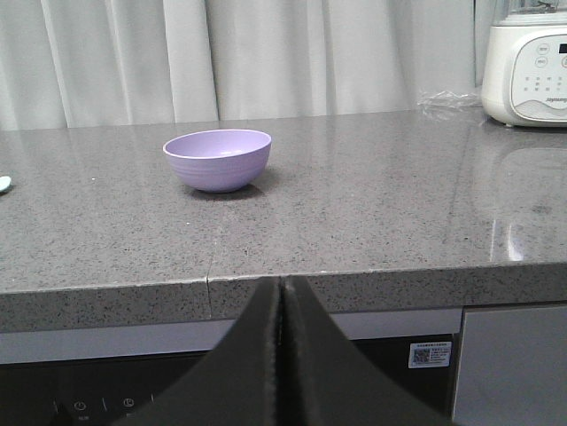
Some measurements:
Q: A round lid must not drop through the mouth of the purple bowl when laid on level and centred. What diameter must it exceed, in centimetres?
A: 13
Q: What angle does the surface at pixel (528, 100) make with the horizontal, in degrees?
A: 88
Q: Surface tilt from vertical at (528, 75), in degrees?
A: 35
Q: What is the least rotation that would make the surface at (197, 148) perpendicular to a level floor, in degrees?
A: 17
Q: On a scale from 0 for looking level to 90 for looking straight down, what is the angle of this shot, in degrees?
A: 24
